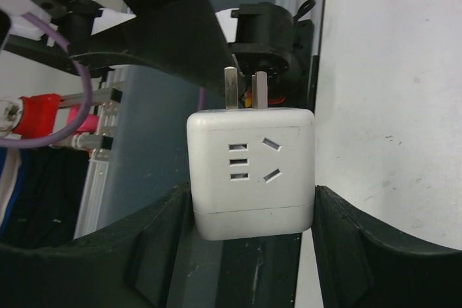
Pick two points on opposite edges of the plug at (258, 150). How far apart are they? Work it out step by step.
True size ~ 5.4 cm
Endpoints: (189, 156), (313, 147)
Size in the image = sqrt((313 - 189)**2 + (156 - 147)**2) = 124 px
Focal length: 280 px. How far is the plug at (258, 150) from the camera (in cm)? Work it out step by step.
Depth = focal length * true size / size in the image = 280 * 5.4 / 124 = 12.2 cm
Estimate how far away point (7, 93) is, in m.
0.818
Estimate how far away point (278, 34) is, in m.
0.344
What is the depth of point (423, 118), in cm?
36.0
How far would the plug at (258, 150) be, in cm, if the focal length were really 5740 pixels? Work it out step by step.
Depth = focal length * true size / size in the image = 5740 * 5.4 / 124 = 250.0 cm
